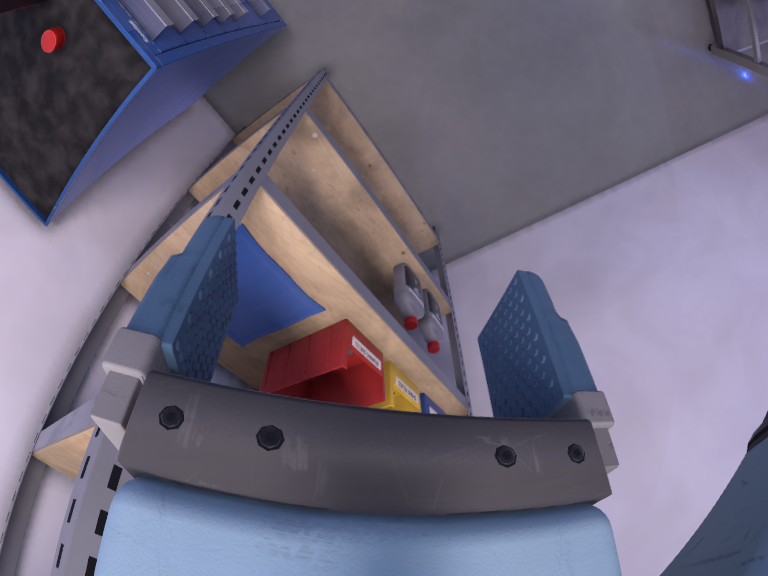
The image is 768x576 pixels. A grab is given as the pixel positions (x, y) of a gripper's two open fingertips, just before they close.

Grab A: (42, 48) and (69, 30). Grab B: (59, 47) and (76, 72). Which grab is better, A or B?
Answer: A

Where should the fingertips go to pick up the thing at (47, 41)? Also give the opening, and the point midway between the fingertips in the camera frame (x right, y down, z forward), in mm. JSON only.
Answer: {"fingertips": [[54, 21], [57, 55]], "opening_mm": 59, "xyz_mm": [-508, -386, 336]}

